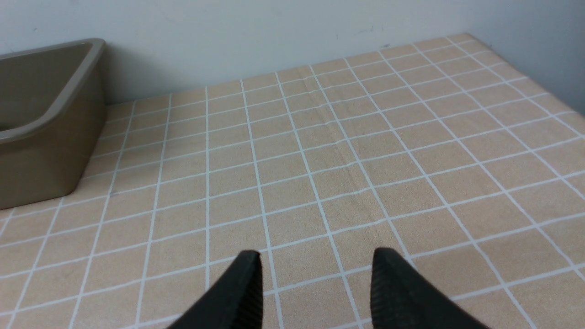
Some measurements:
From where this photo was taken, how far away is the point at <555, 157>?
35.7 cm
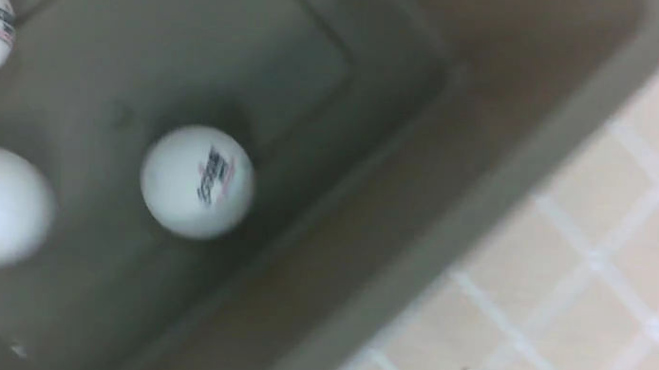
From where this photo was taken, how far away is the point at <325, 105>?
34.3 cm
